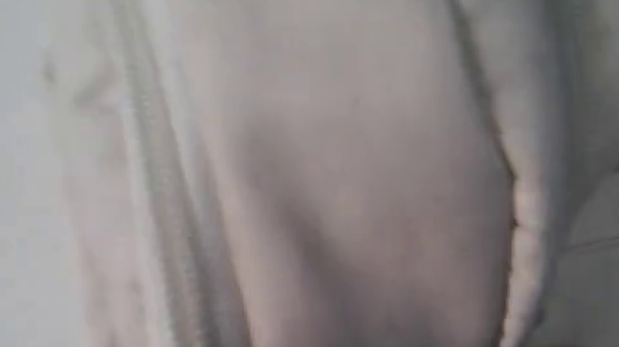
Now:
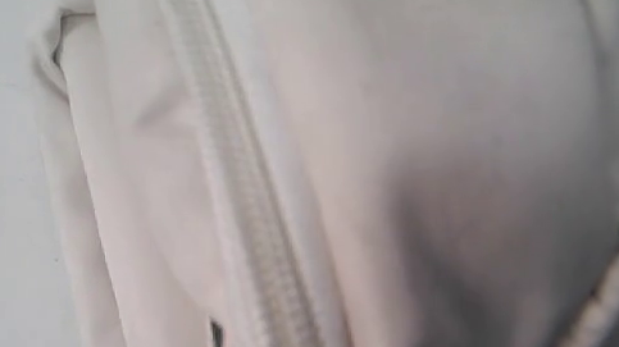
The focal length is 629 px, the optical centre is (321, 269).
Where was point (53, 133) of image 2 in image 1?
[57, 125]
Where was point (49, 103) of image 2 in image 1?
[54, 98]
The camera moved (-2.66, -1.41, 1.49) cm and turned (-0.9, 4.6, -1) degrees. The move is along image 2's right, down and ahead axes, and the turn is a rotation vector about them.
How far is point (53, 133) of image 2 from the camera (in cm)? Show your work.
Match in image 1: (57, 125)
Lens distortion: small
With the camera's turn undone = (57, 125) rotated by (0.9, -4.6, 1) degrees = (-3, 104)
Shift in x = -3 - 53 = -56 px
Pixels from centre = -3 - 321 = -324 px
Depth = (focal length * move right - pixels from centre * move ahead) / shift = (629 * (-2.66) - (-324) * 1.49) / (-56) = (-1673.14 - (-482.76)) / (-56) = -1190.38 / (-56) = 21.3 cm
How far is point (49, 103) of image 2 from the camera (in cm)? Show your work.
Match in image 1: (54, 98)
Lens distortion: small
With the camera's turn undone = (54, 98) rotated by (0.9, -4.6, 1) degrees = (-6, 75)
Shift in x = -6 - 49 = -55 px
Pixels from centre = -6 - 321 = -327 px
Depth = (focal length * move right - pixels from centre * move ahead) / shift = (629 * (-2.66) - (-327) * 1.49) / (-55) = (-1673.14 - (-487.23)) / (-55) = -1185.91 / (-55) = 21.6 cm
